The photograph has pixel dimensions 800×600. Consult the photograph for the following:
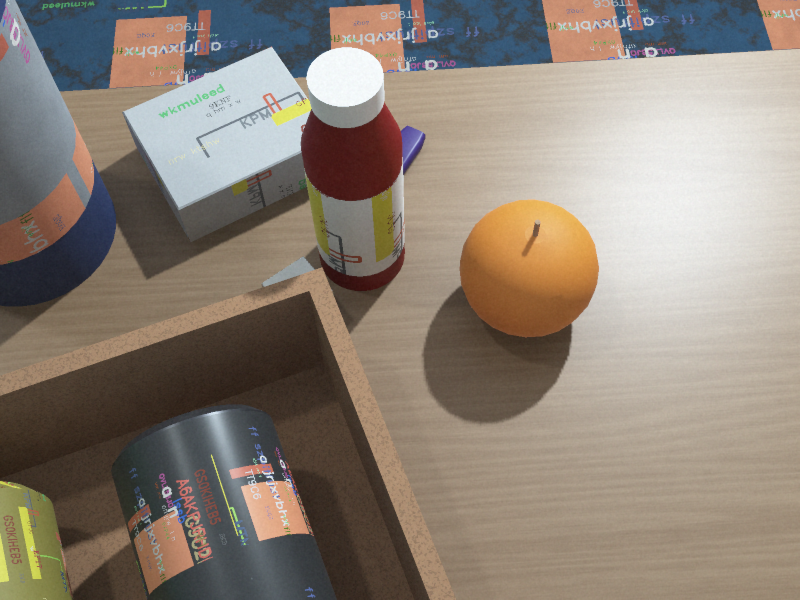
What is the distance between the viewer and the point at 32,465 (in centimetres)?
44.3

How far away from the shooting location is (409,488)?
1.188 ft

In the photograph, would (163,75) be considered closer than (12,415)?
No

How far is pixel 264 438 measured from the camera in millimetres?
377

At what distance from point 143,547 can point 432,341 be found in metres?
0.175

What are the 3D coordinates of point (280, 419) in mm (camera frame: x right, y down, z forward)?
(-55, 55, 453)

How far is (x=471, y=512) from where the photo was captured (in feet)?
1.423

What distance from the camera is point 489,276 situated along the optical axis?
1.425 ft

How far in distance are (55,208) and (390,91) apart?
0.199 metres

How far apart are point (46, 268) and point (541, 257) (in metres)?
0.234

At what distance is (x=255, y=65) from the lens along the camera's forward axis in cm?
51.9

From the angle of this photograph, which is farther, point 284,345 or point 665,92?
point 665,92

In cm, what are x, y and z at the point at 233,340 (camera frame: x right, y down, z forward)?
(-7.1, 1.7, 41.4)

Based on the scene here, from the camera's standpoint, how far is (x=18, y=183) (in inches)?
16.38

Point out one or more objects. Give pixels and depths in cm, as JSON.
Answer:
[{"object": "bottle", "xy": [354, 171], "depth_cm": 40.3}]

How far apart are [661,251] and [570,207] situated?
52 mm

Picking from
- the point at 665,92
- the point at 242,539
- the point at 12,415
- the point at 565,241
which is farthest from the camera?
the point at 665,92

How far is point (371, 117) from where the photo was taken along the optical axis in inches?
15.18
